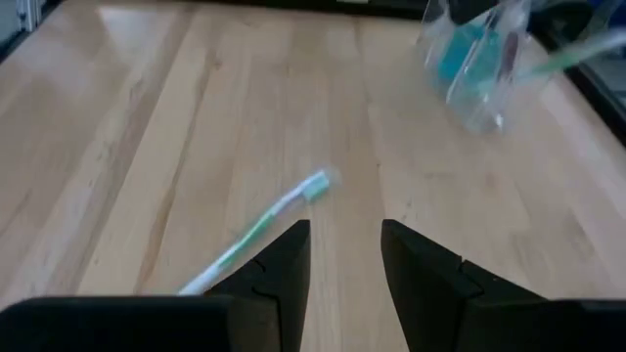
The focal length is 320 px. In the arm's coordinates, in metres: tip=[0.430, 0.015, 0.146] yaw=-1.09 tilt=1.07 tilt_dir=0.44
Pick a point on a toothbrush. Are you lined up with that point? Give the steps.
Toothbrush: pixel (314, 186)
Where the gripper would land, going straight down: (318, 339)
Error right in the picture ≈ -0.003 m
Error up in the picture ≈ 0.124 m
Picture right, in the arm's axes = (cos(yaw), sin(yaw)) = (cos(-1.09), sin(-1.09)) = (0.462, -0.887)
Picture up, in the arm's axes = (-sin(yaw), cos(yaw)) = (0.887, 0.462)
Move = error right × picture right + error up × picture up = -0.003 × (0.462, -0.887) + 0.124 × (0.887, 0.462) = (0.109, 0.060) m
New position = tip + move = (0.430, 0.015) + (0.109, 0.060) = (0.539, 0.075) m
Length of the move = √(0.109² + 0.060²) = 0.124 m
Lined up (within 0.02 m)? 0.124 ≥ 0.02, so no
